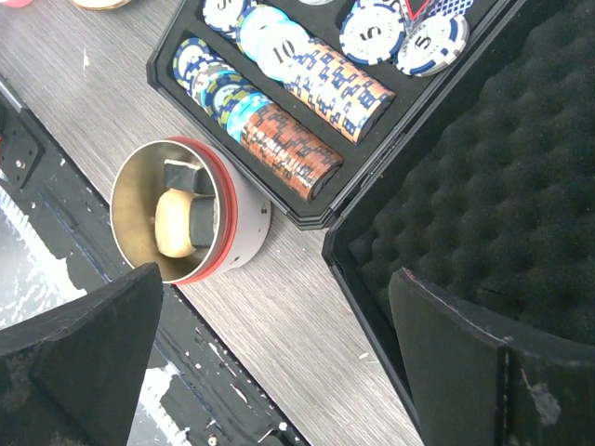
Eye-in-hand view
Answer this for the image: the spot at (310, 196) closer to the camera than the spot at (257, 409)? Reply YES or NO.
YES.
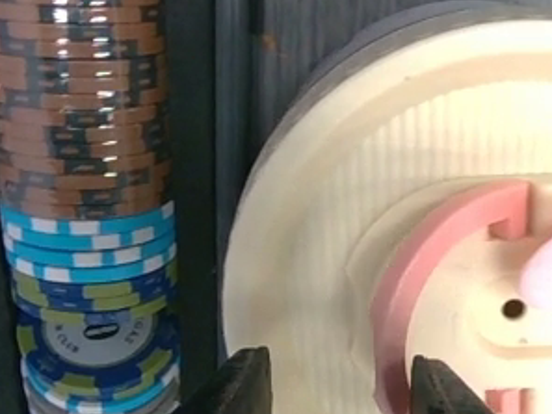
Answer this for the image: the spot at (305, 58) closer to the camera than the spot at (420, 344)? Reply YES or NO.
NO.
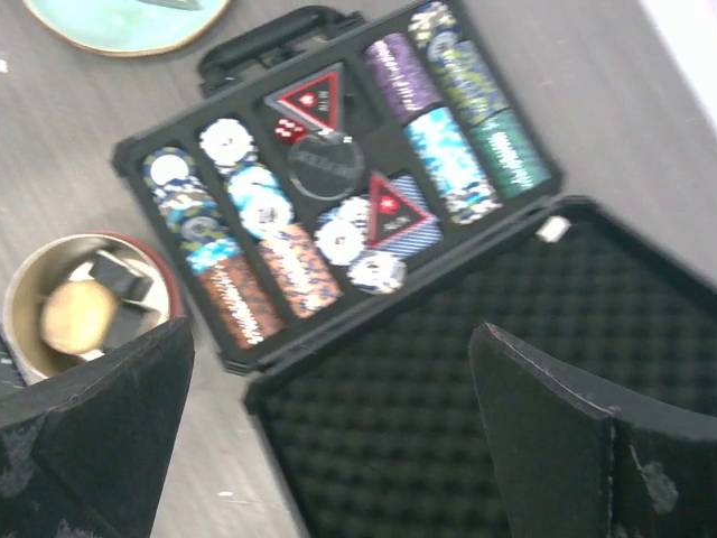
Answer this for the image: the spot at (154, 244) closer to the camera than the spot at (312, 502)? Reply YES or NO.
NO.
